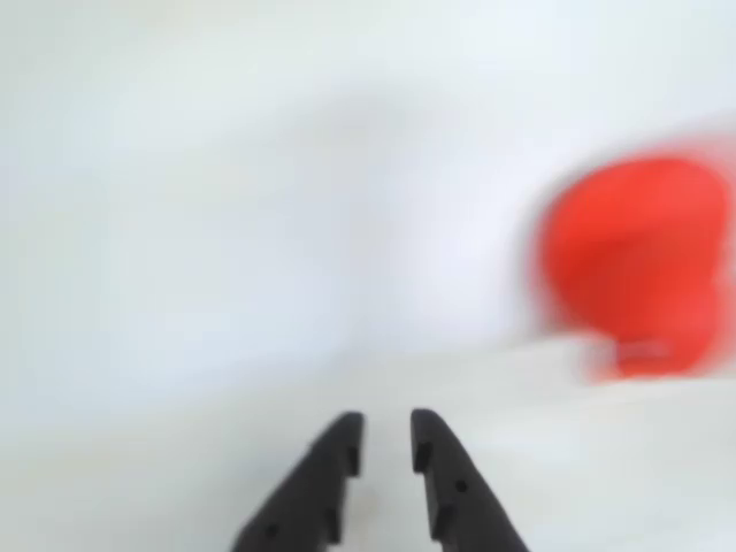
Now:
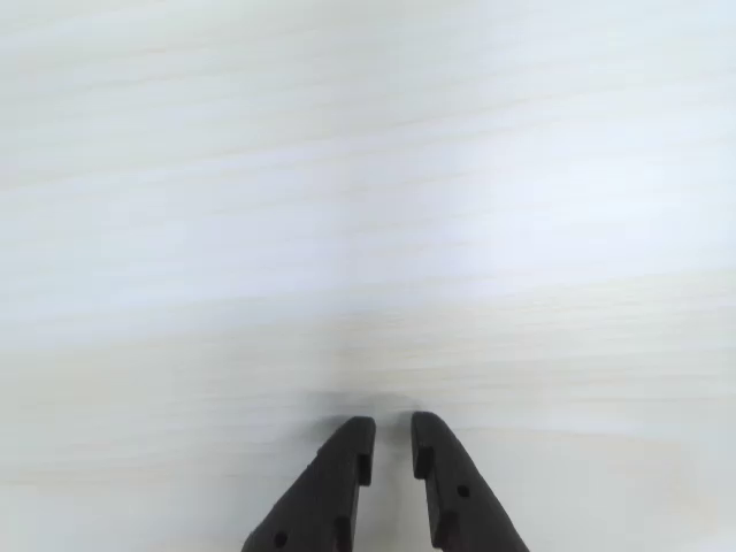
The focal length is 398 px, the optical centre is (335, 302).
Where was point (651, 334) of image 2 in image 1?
[521, 421]
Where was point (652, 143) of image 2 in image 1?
[498, 285]
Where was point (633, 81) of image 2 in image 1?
[479, 245]
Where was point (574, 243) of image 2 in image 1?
[456, 358]
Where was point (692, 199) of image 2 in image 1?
[533, 321]
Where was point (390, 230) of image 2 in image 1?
[326, 359]
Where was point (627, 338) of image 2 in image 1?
[505, 426]
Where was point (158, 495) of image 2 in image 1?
out of view
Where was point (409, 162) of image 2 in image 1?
[336, 310]
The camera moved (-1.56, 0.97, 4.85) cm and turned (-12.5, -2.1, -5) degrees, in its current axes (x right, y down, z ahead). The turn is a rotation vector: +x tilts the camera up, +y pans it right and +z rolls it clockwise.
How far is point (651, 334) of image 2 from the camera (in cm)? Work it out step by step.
In image 1: (521, 421)
Lens distortion: small
Without the rotation = (521, 421) rotated by (12.5, 2.1, 5) degrees = (523, 348)
Disparity in x = 523 − 651 = -128 px
Pixels from centre = 523 − 335 = 188 px
Depth = (focal length × move right − pixels from centre × move ahead) ÷ disparity = (398 × (-1.56) − 188 × 4.85) ÷ (-128) = (-620.88 − 911.8) ÷ (-128) = -1532.68 ÷ (-128) = 12.0 cm
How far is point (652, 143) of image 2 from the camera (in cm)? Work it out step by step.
In image 1: (498, 285)
Lens distortion: small
Without the rotation = (498, 285) rotated by (12.5, 2.1, 5) degrees = (525, 211)
Disparity in x = 525 − 652 = -127 px
Pixels from centre = 525 − 335 = 190 px
Depth = (focal length × move right − pixels from centre × move ahead) ÷ disparity = (398 × (-1.56) − 190 × 4.85) ÷ (-127) = (-620.88 − 921.5) ÷ (-127) = -1542.38 ÷ (-127) = 12.1 cm
